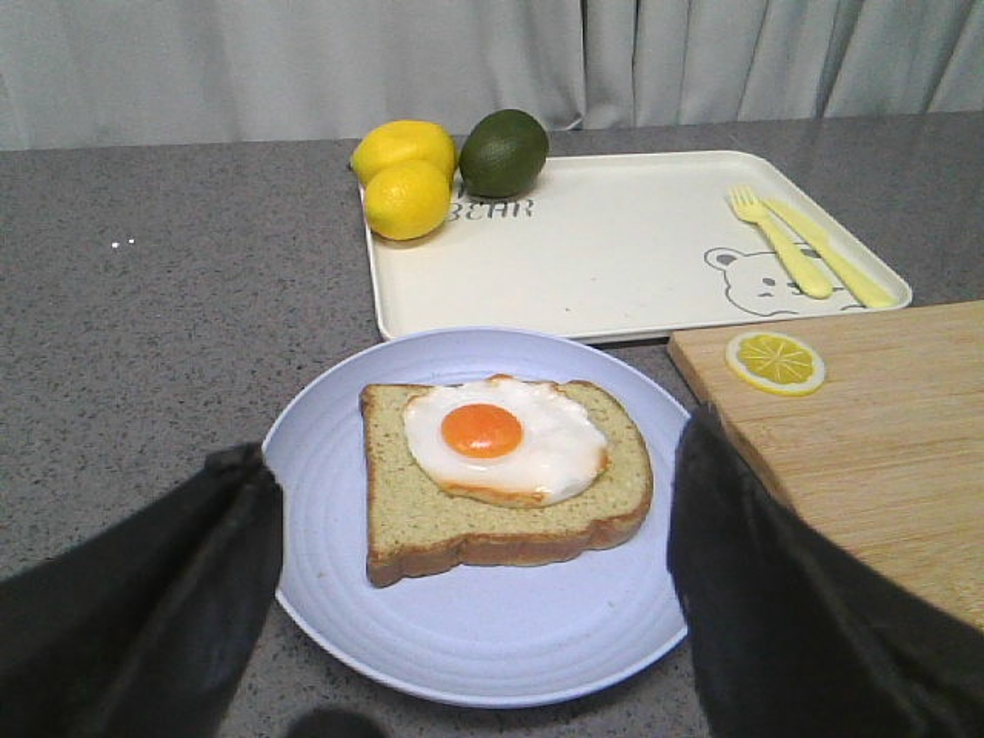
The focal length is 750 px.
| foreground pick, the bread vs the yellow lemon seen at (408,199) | The bread |
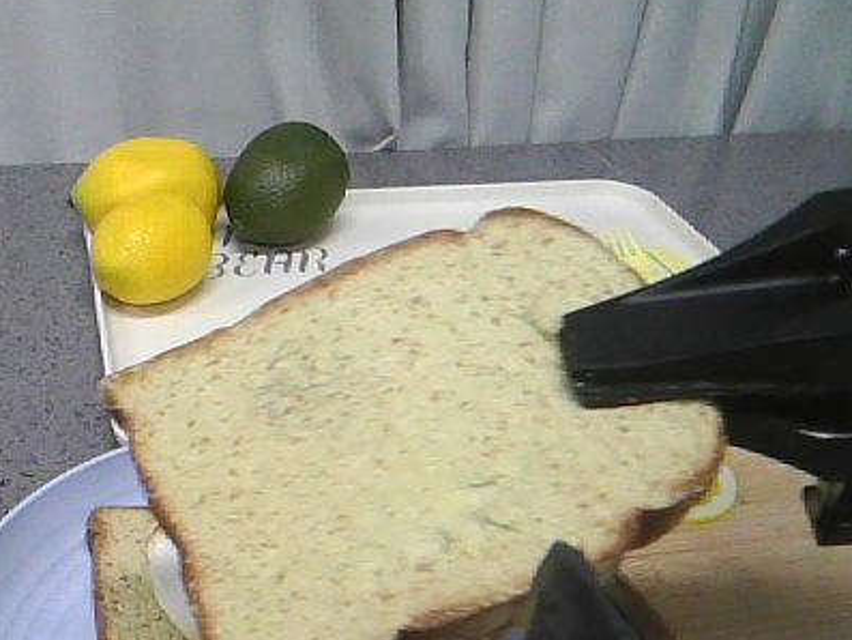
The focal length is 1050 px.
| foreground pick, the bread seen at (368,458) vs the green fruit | The bread |
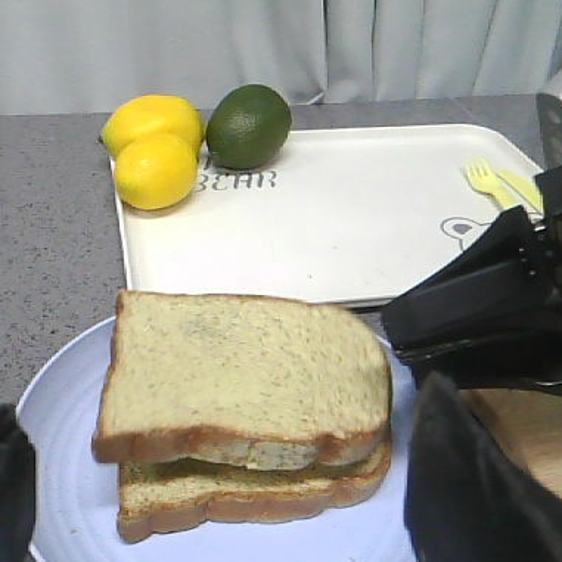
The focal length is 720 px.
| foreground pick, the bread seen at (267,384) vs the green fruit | The bread |
